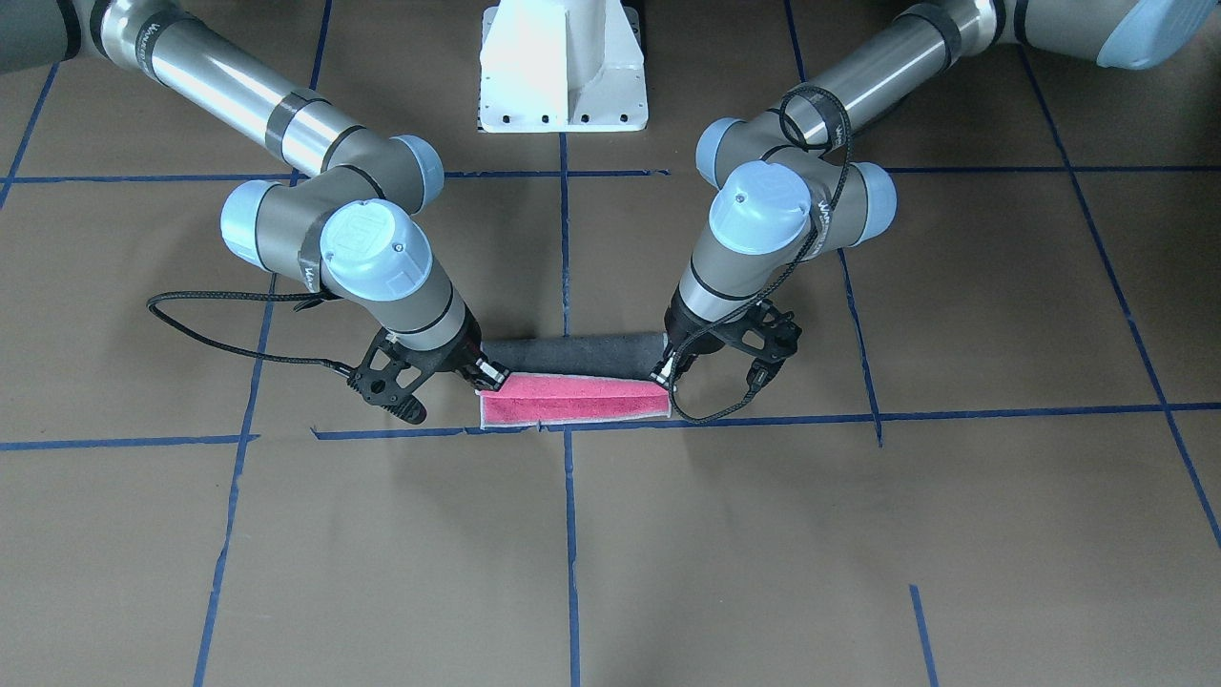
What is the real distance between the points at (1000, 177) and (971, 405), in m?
0.394
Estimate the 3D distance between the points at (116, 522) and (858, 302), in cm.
97.2
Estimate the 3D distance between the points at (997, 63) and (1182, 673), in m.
0.940
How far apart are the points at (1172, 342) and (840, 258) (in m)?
0.469
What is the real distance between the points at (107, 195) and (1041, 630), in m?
1.342
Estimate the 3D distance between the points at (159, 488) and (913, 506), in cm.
90.9
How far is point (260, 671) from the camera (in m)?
0.707
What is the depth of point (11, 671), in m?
0.700
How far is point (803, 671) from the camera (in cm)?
72.8
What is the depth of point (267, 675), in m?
0.706
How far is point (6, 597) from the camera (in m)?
0.724
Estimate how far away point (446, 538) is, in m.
0.772
